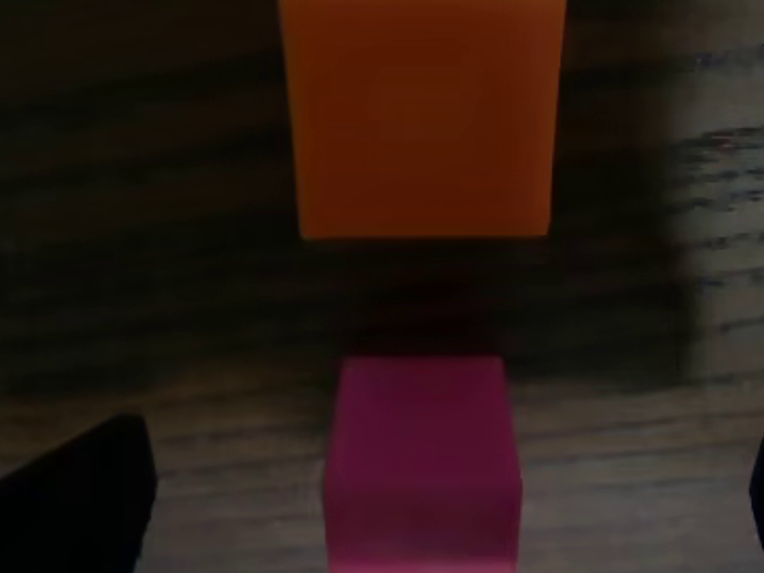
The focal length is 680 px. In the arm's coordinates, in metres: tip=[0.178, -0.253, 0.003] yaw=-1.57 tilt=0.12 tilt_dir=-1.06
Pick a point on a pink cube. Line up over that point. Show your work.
Pink cube: pixel (425, 475)
Going straight down, the gripper lands at: (446, 463)
Offset right in the image ≈ -0.003 m
Offset up in the image ≈ 0.007 m
Image right, in the arm's axes = (cos(yaw), sin(yaw)) = (cos(-1.57), sin(-1.57)) = (0.001, -1.000)
Image up, in the arm's axes = (-sin(yaw), cos(yaw)) = (1.000, 0.001)
Move = offset right × image right + offset up × image up = -0.003 × (0.001, -1.000) + 0.007 × (1.000, 0.001) = (0.007, 0.003) m
New position = tip + move = (0.178, -0.253) + (0.007, 0.003) = (0.185, -0.250) m
Length of the move = √(0.007² + 0.003²) = 0.008 m
Lined up before moving (within 0.02 m)? 0.008 < 0.02, so yes
